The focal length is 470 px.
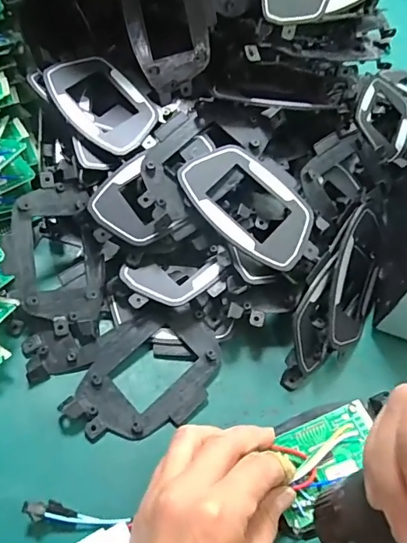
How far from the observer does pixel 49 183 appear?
339 millimetres

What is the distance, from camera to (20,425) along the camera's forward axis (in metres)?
0.296

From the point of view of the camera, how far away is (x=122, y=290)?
335 mm

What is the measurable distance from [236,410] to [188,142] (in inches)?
7.69

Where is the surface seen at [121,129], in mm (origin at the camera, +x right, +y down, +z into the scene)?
(-63, -109, 352)

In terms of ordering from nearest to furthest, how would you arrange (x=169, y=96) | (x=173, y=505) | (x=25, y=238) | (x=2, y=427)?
(x=173, y=505)
(x=2, y=427)
(x=25, y=238)
(x=169, y=96)

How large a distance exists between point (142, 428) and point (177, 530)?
0.087 meters

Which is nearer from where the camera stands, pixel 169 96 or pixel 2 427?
pixel 2 427

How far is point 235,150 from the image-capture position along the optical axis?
1.117 feet

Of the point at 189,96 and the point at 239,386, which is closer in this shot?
the point at 239,386

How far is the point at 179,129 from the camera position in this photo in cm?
34.8

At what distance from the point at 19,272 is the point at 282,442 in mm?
208

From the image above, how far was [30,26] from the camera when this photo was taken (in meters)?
0.381

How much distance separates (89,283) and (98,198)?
6.3 cm

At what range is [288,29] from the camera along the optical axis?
34.9 cm

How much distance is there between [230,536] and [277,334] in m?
0.158

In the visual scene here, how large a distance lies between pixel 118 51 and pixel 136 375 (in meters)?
0.269

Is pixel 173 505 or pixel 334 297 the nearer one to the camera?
pixel 173 505

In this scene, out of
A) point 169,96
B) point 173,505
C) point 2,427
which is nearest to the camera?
point 173,505

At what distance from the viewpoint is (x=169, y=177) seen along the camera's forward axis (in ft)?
1.098

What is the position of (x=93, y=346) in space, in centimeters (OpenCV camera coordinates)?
(-7.6, 5.2, 32.3)

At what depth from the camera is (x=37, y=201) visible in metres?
0.332

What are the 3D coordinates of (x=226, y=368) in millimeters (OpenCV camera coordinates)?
(16, 68, 332)
